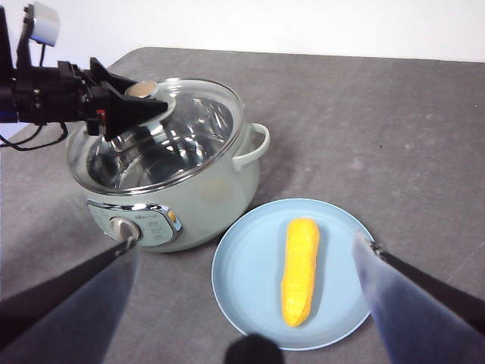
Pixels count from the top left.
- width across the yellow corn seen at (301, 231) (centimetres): 3.5
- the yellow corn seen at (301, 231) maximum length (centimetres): 12.7
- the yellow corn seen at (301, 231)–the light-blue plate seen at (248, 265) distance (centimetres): 8.2
